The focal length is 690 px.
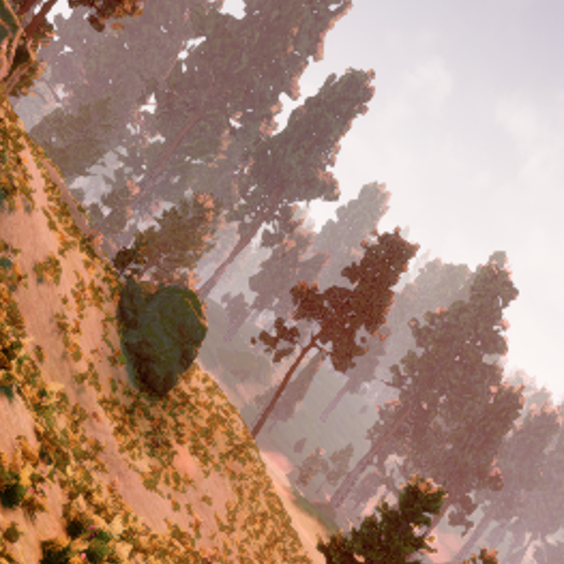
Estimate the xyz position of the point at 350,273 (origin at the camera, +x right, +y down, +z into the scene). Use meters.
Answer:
(6.73, -0.71, 62.96)

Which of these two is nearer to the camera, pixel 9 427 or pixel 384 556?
pixel 9 427

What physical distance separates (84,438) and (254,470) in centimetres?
1533

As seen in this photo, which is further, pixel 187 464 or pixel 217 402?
pixel 217 402

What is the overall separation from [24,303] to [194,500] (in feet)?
35.6

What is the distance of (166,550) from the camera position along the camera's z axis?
19385 millimetres

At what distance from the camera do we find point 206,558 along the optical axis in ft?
78.0

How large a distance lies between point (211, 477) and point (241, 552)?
3474mm

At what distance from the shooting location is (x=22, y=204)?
1941 centimetres

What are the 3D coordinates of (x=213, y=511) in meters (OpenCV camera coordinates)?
(-2.31, 8.77, 27.15)

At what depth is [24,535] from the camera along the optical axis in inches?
271

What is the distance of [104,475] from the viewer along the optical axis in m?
19.7

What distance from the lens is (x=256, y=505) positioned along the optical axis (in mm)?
32056

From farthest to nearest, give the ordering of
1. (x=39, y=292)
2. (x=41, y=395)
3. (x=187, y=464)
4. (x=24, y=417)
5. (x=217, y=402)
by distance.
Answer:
1. (x=217, y=402)
2. (x=187, y=464)
3. (x=39, y=292)
4. (x=41, y=395)
5. (x=24, y=417)

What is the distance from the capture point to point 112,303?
86.4 feet

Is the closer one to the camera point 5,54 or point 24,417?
point 24,417

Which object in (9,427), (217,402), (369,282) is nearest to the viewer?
(9,427)

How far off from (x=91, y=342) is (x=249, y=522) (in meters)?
12.6

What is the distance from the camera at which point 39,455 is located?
27.2ft

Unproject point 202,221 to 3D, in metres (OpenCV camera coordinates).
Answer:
(-7.61, -6.37, 78.41)

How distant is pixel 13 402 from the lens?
328 inches

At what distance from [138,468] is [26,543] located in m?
15.1

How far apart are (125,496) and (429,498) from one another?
44.4 feet
